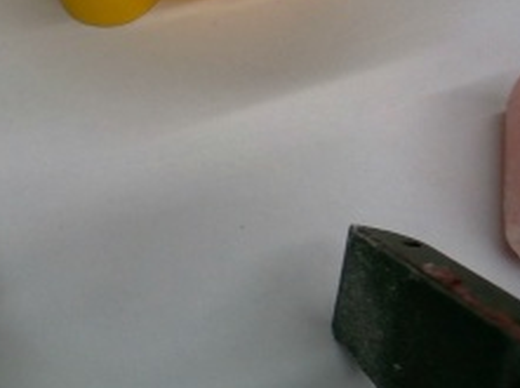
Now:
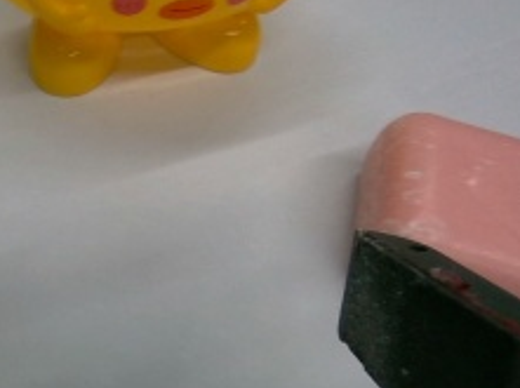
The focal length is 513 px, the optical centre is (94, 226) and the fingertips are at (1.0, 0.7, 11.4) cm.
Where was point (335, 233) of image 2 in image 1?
[474, 192]
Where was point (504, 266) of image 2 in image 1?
out of view
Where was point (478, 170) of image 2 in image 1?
out of view
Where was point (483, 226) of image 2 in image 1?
out of view
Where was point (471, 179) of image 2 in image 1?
out of view
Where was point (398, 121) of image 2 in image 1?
out of view
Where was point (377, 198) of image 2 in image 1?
out of view
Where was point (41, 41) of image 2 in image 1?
out of view
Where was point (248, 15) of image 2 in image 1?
out of view
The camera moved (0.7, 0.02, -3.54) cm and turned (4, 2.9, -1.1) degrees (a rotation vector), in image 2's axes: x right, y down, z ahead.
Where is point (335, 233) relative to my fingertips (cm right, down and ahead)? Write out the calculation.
Match in image 1: (474, 192)
Lens distortion: small
Corrected for the turn = (474, 192) rotated by (-4, -2.9, 1.1) degrees = (435, 235)
Parallax in x = 435 - 335 = 100 px
Pixels from centre = 435 - 94 = 341 px
Depth = (focal length * move right - pixels from centre * move ahead) / parallax = (513 * 0.7 - 341 * (-3.54)) / 100 = (359.1 - (-1207.14)) / 100 = 1566.24 / 100 = 15.7 cm
Right of the camera = (x - centre x) * depth / focal length = (335 - 94) * 15.7 / 513 = 7.4 cm
Down from the camera = (y - centre y) * depth / focal length = (233 - 226) * 15.7 / 513 = 0.2 cm
From the fingertips = (right, down, depth) - fingertips = (7.4, 0.2, 15.7) - (1.0, 0.7, 11.4) = (6.4, -0.5, 4.3) cm
Between the fingers? no
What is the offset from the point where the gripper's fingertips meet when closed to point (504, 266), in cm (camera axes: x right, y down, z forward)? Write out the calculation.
Match in image 1: out of view, so can't triangulate
Estimated depth ~ 12.0 cm
Right of the camera = (x - centre x) * depth / focal length = (504 - 94) * 12.0 / 513 = 9.6 cm
Down from the camera = (y - centre y) * depth / focal length = (266 - 226) * 12.0 / 513 = 0.9 cm
From the fingertips = (right, down, depth) - fingertips = (9.6, 0.9, 12.0) - (1.0, 0.7, 11.4) = (8.6, 0.2, 0.6) cm
Between the fingers? no
